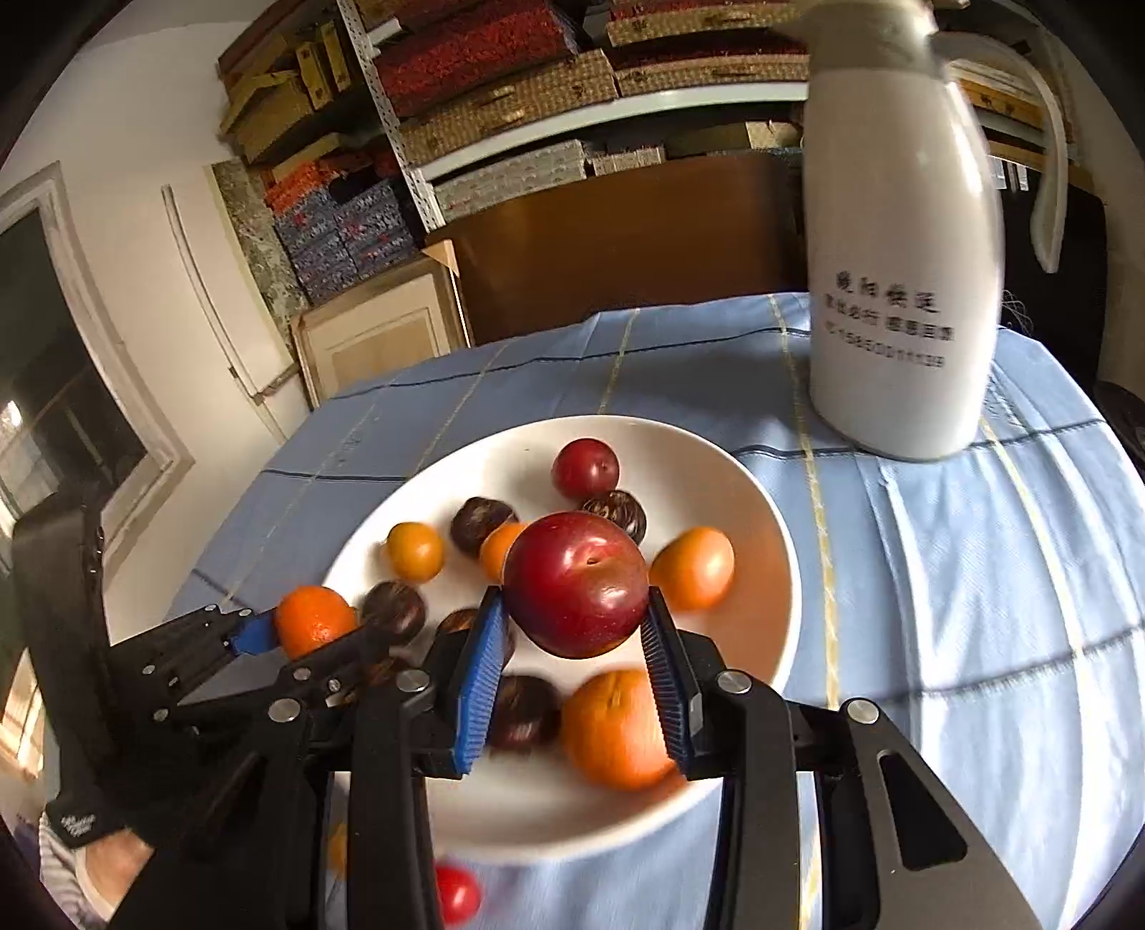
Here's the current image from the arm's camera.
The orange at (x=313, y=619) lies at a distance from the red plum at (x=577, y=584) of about 0.118m.
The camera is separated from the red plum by 0.109m.
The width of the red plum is 0.039m.
